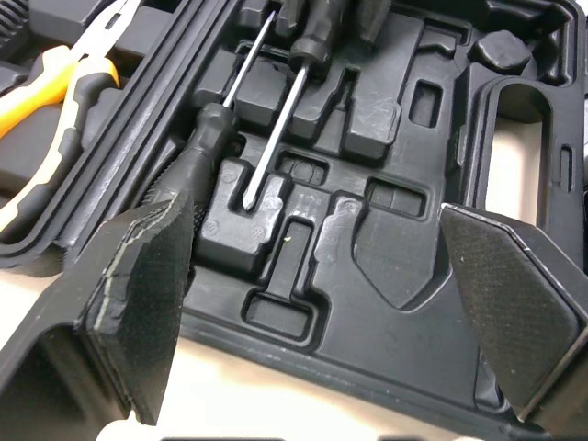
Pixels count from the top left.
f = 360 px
distance from camera to the point at (356, 133)? In m, please. Answer: 0.154 m.
Verify: the point at (367, 37) has smaller depth from the camera than the point at (92, 220). Yes or no? Answer: No.
Can you tell how far the point at (375, 164) is from the camera? In m, please. Answer: 0.159 m.
The point at (342, 301) nearer to the lens than the point at (468, 36)? Yes or no? Answer: Yes.
Estimate depth: the point at (303, 286). In m, please. Answer: 0.132 m.
How far is the point at (367, 37) to the point at (468, 36)? In m, please. Answer: 0.064 m.
